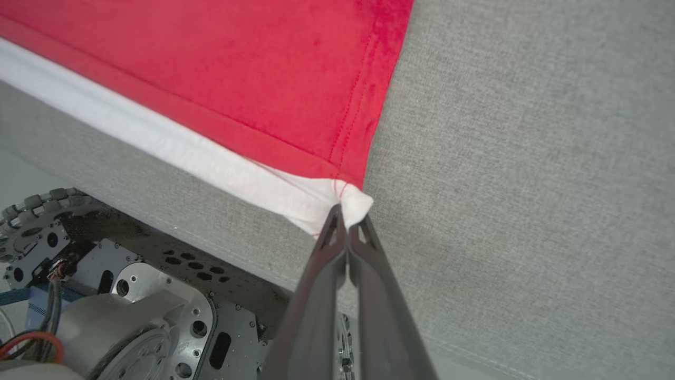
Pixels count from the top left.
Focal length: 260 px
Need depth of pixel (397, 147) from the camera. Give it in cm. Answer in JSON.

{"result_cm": 14.3}

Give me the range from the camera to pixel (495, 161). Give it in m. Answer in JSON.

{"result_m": 0.139}

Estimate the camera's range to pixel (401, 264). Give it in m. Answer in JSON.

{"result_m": 0.148}

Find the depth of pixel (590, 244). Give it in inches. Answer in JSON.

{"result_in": 5.4}

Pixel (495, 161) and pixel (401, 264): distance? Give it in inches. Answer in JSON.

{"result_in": 3.0}

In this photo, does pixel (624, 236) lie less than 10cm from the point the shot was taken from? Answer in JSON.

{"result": false}

